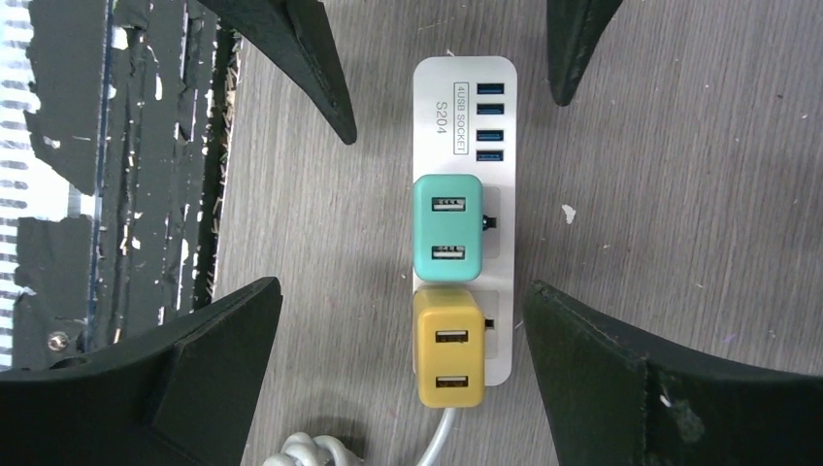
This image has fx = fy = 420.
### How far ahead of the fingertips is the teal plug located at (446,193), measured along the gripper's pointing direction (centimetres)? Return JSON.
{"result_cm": 2.9}

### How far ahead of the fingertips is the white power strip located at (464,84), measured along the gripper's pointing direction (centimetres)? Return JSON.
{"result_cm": 9.7}

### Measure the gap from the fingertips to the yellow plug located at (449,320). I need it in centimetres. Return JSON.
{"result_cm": 2.5}

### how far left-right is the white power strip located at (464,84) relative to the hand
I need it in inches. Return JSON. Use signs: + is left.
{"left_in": -1.2}

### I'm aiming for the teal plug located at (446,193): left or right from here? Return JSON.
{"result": "right"}

